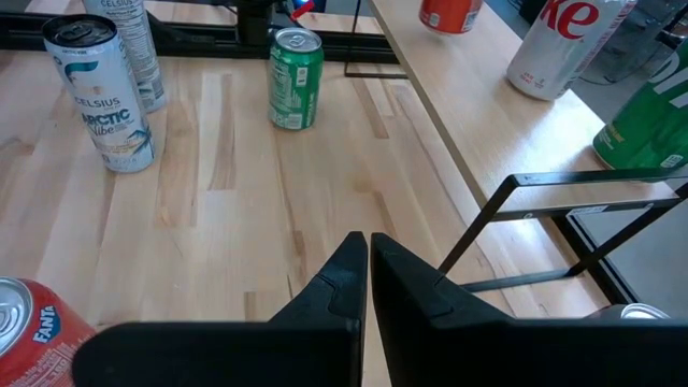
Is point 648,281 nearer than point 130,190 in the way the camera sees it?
No

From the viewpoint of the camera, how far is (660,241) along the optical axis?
5.480 ft

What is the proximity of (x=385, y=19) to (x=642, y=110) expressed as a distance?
288 millimetres

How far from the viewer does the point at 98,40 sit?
29.2cm

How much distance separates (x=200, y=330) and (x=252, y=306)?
31.4 centimetres

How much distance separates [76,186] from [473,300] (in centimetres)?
44.1

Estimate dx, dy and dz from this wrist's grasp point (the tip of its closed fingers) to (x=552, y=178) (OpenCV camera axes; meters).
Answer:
(0.135, -0.026, 0.131)

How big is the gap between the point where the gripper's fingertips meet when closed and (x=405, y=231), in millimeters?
312

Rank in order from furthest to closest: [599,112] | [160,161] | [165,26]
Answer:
[599,112] > [165,26] > [160,161]

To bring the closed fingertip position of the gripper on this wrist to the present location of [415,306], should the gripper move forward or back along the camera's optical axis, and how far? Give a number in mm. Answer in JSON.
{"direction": "back", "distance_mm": 46}

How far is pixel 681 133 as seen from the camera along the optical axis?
0.26 m

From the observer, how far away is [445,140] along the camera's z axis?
1.026ft

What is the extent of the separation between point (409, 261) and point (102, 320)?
322 mm

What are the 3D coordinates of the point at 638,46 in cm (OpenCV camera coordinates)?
(237.9, -115.1, 277.4)

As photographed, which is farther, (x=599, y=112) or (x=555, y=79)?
(x=599, y=112)

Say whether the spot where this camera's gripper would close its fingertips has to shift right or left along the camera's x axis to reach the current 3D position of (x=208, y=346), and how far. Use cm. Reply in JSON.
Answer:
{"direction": "left", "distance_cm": 2.4}

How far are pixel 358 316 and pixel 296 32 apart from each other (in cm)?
42.4

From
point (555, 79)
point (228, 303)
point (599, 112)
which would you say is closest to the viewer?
point (228, 303)

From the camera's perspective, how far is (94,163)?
0.40m

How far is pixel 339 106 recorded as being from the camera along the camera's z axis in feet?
1.79

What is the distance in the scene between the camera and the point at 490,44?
17.42 inches

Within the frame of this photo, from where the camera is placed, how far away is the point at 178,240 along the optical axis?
0.36 metres

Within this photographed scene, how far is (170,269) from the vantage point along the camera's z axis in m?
0.34

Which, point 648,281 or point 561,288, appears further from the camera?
point 648,281

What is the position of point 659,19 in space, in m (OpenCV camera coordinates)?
(2.414, -1.292, 2.631)

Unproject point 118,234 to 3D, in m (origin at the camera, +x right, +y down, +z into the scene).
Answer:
(-0.225, 0.045, 0.349)

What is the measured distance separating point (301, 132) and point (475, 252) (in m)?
0.28
